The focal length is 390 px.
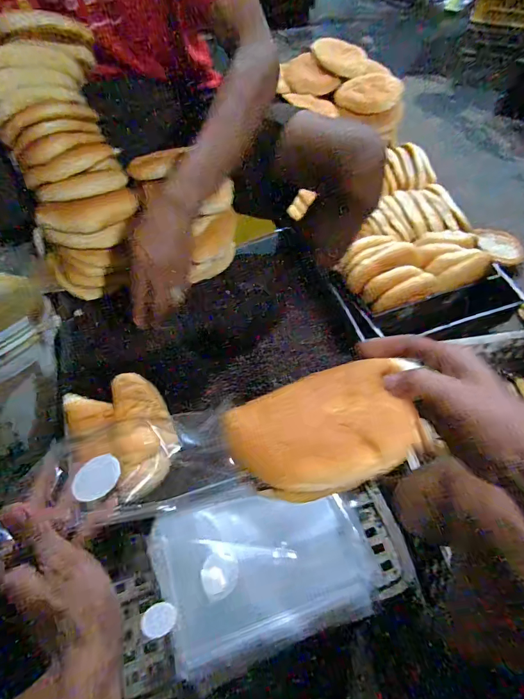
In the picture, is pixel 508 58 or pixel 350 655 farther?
pixel 508 58

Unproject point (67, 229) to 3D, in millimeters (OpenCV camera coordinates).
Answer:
(-285, -176, 567)

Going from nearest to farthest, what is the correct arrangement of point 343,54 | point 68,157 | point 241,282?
1. point 68,157
2. point 241,282
3. point 343,54

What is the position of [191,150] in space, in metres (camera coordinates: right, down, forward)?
(-0.105, -0.298, 0.578)

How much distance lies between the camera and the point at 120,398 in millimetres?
506

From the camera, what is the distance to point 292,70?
995 mm

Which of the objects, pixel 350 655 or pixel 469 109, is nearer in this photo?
pixel 350 655

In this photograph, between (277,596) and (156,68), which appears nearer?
(277,596)

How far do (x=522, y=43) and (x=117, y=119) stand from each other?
1.785 metres

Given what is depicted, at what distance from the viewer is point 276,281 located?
72.9 cm

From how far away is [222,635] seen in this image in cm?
43.1

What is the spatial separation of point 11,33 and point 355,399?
2.274 feet

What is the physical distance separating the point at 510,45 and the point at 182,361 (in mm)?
1933

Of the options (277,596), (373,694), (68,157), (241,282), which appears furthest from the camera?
(241,282)

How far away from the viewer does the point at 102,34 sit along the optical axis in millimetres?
547

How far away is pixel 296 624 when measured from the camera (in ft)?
1.447

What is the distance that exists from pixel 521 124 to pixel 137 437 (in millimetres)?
1649

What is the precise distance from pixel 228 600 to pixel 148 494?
14.9 centimetres

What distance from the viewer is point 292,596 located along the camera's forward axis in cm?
45.5

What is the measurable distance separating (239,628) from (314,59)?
3.905ft

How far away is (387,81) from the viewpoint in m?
0.965

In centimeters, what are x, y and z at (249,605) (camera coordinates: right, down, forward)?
(-1.5, 28.7, 44.9)

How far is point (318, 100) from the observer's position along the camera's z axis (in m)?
0.994
